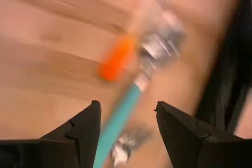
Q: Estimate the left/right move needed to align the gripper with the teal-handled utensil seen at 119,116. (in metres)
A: 0.010 m to the left
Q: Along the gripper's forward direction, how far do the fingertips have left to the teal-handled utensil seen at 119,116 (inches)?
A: Approximately 3.2 in
